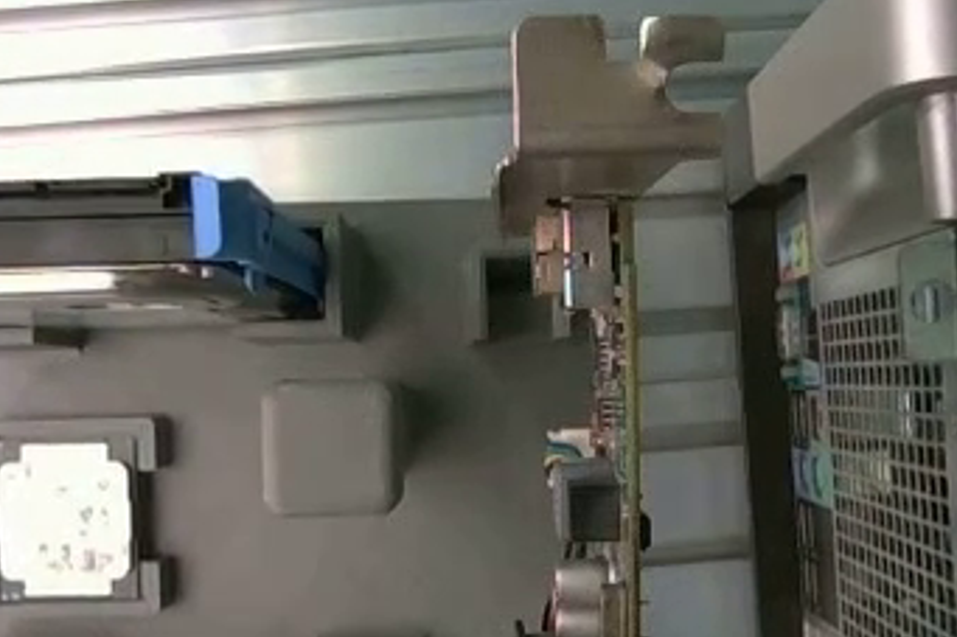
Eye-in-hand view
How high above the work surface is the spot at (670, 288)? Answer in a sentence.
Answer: Measured up from the work surface, the spot at (670, 288) is at 0.0 cm.
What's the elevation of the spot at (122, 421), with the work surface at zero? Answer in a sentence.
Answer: Relative to the work surface, the height of the spot at (122, 421) is 1.6 cm.
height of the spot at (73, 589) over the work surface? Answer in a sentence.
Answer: Measured up from the work surface, the spot at (73, 589) is at 2.0 cm.
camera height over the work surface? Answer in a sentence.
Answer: The camera is 38.0 cm above the work surface.
